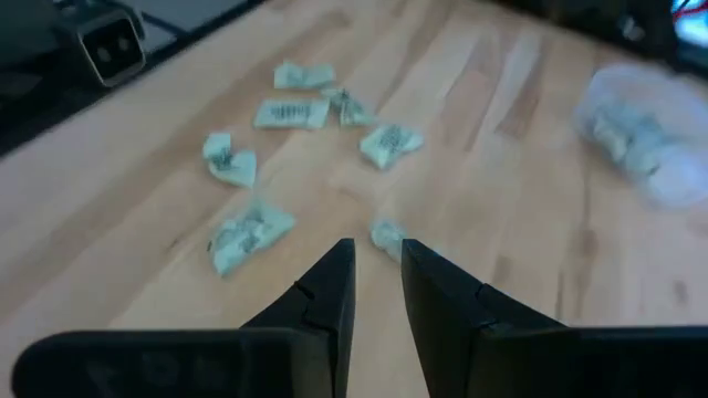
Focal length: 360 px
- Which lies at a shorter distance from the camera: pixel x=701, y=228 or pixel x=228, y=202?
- pixel x=228, y=202
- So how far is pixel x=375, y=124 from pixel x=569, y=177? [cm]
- about 17 cm
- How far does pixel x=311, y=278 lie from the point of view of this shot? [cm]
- about 8 cm
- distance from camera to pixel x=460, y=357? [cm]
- about 7 cm
